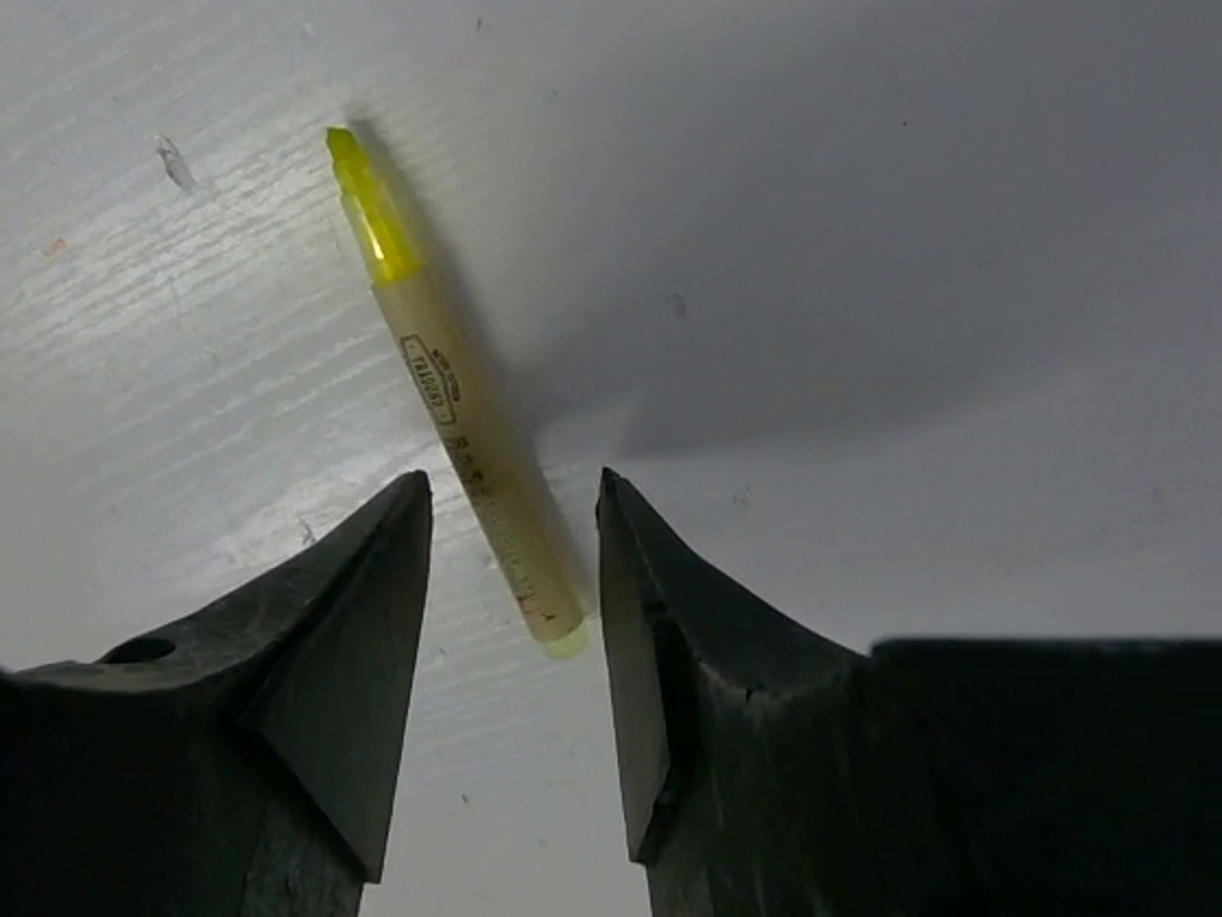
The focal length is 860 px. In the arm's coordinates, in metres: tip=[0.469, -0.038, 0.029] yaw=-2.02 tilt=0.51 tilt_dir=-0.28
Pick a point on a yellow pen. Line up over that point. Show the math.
Yellow pen: pixel (502, 479)
Where the gripper would land: (516, 473)
Offset right in the image ~ -0.002 m
Offset up in the image ~ -0.001 m
Image right, in the arm's axes = (cos(yaw), sin(yaw)) = (cos(-2.02), sin(-2.02)) = (-0.434, -0.901)
Image up, in the arm's axes = (-sin(yaw), cos(yaw)) = (0.901, -0.434)
Move = offset right * image right + offset up * image up = -0.002 * (-0.434, -0.901) + (-0.001) * (0.901, -0.434) = (0.000, 0.002) m
Goal = tip + move = (0.469, -0.038) + (0.000, 0.002) = (0.469, -0.036) m
Distance to move = sqrt(0.000**2 + 0.002**2) = 0.002 m
Lined up before moving (within 0.02 m)? 0.002 < 0.02, so yes
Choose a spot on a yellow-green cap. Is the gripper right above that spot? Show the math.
Yellow-green cap: pixel (389, 252)
Where the gripper would land: (516, 473)
Offset right in the image ~ -0.020 m
Offset up in the image ~ 0.041 m
Image right, in the arm's axes = (cos(yaw), sin(yaw)) = (cos(-2.02), sin(-2.02)) = (-0.434, -0.901)
Image up, in the arm's axes = (-sin(yaw), cos(yaw)) = (0.901, -0.434)
Move = offset right * image right + offset up * image up = -0.020 * (-0.434, -0.901) + 0.041 * (0.901, -0.434) = (0.046, 0.000) m
Goal = tip + move = (0.469, -0.038) + (0.046, 0.000) = (0.515, -0.038) m
Distance to move = sqrt(0.046**2 + 0.000**2) = 0.046 m
Lined up (within 0.02 m)? 0.046 >= 0.02, so no
